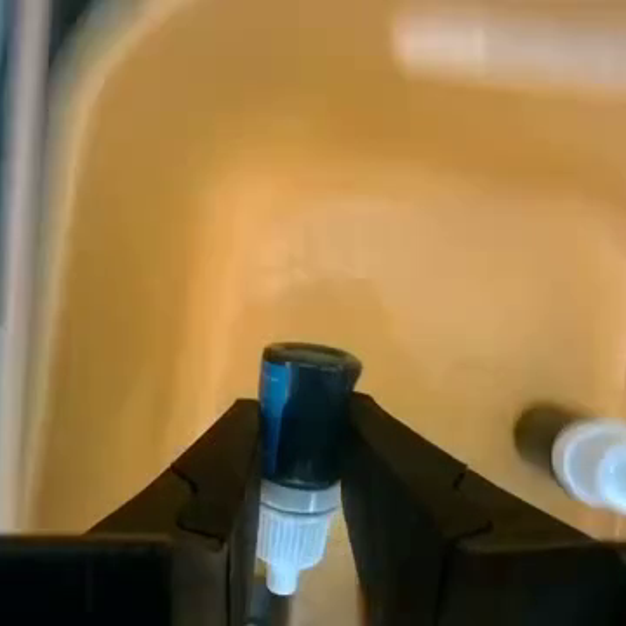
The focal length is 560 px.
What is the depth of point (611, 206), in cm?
15.1
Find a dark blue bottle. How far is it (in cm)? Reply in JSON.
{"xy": [306, 418], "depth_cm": 9.0}
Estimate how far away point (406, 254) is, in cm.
15.4
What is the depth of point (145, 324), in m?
0.128
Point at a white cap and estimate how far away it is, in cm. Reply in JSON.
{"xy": [600, 461], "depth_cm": 11.5}
